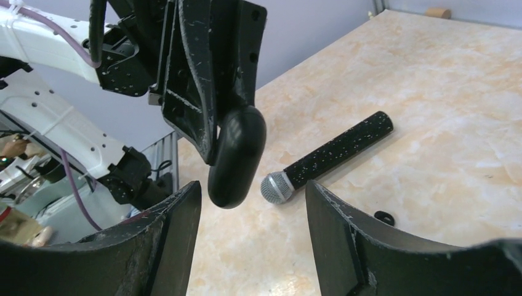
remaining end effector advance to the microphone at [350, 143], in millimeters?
196 millimeters
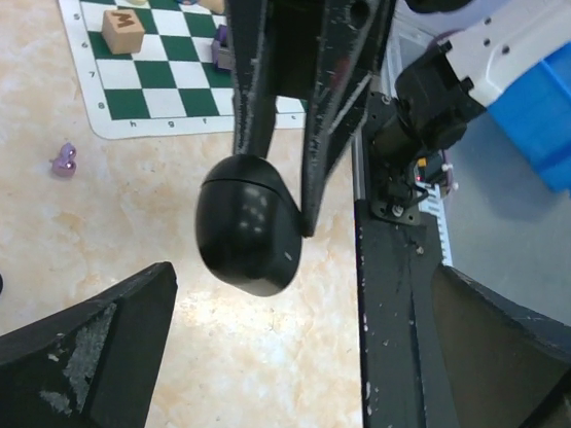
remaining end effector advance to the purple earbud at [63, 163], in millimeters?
190 millimeters
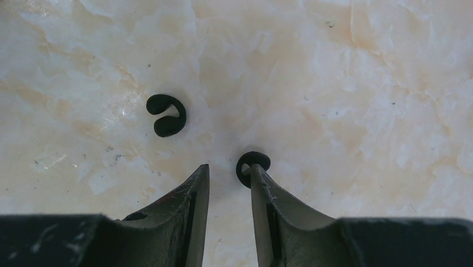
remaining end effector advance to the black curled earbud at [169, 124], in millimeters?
21 millimeters
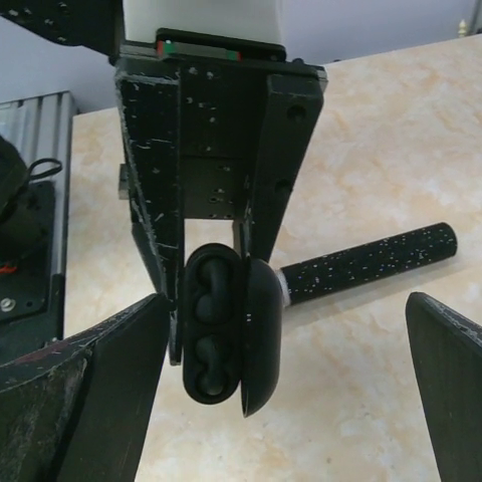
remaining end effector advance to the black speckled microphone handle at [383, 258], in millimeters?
193 millimeters
